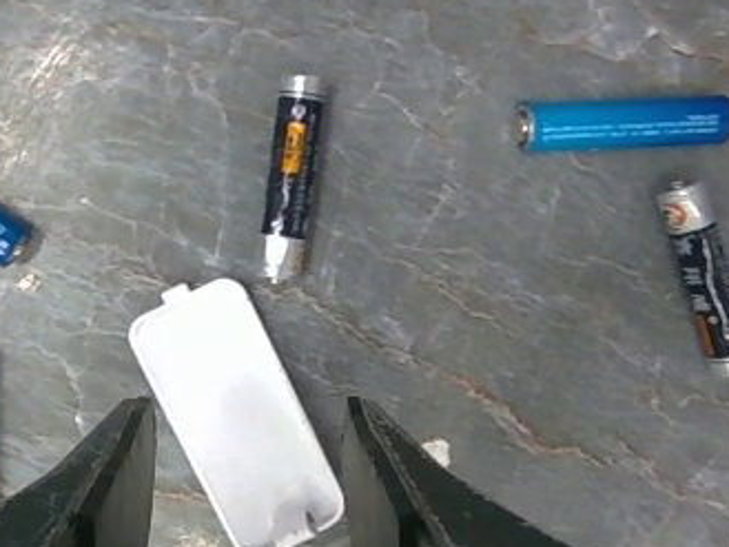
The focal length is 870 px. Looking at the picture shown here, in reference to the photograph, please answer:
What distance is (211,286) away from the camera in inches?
7.28

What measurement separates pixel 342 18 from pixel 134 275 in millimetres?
71

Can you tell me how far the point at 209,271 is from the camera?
18.8 cm

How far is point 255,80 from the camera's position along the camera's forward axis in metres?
0.185

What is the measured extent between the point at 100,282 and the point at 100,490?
0.304 feet

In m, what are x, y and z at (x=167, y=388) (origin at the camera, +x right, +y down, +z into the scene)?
(-0.043, 0.025, 0.187)

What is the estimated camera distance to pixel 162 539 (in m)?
0.191

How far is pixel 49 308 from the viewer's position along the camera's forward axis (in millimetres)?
184

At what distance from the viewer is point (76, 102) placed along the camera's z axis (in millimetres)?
182

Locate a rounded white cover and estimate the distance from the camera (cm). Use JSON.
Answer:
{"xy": [235, 417], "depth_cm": 18.9}

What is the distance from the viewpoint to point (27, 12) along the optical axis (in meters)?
0.179

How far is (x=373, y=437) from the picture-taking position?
0.408 feet

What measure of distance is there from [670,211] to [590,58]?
1.44 inches

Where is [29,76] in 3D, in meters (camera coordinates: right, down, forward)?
(-0.072, -0.042, 0.180)

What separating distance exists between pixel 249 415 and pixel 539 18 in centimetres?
10.5
